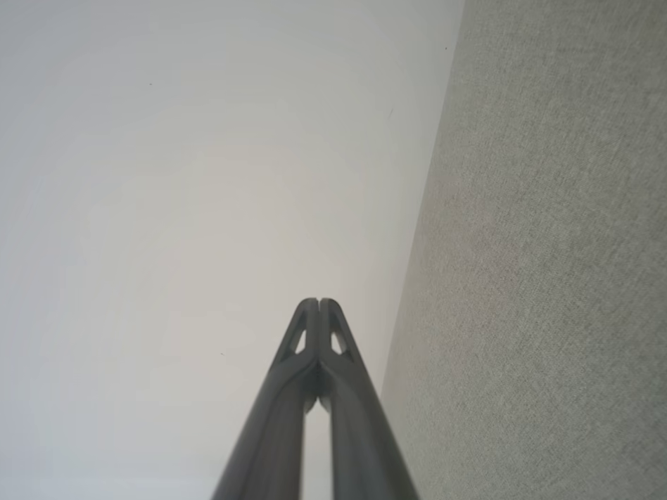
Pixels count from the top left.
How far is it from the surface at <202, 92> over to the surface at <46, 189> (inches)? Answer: 11 in
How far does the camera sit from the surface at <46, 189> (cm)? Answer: 49 cm
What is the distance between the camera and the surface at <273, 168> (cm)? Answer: 52 cm
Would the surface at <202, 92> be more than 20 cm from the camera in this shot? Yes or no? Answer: yes
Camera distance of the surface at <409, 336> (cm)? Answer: 41 cm
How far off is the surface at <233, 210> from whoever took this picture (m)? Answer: 0.53 m
